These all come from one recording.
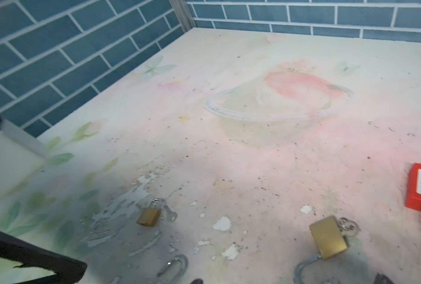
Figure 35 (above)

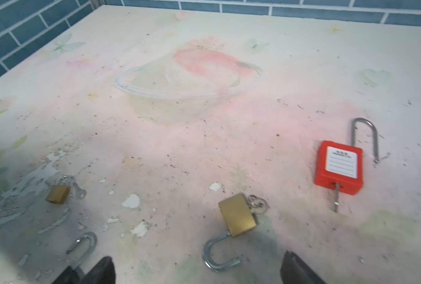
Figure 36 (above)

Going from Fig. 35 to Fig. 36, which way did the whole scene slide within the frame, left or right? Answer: left
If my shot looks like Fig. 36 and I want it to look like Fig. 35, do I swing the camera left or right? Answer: left
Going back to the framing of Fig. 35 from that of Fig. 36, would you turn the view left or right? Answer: left
